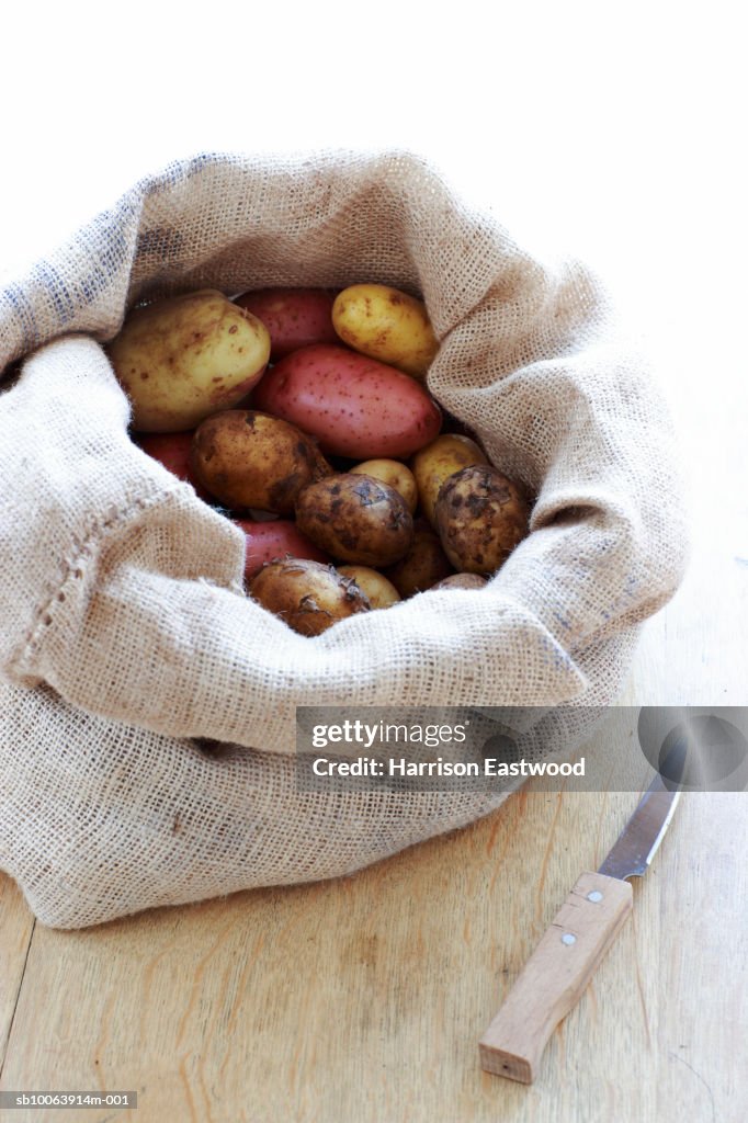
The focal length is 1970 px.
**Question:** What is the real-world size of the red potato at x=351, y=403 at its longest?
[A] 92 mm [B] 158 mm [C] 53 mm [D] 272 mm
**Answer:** A

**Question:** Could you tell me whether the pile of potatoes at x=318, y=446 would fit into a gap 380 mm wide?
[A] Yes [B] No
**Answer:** A

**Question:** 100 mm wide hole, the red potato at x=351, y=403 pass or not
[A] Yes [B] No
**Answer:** A

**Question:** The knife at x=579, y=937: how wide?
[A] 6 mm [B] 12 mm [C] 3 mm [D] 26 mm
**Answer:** D

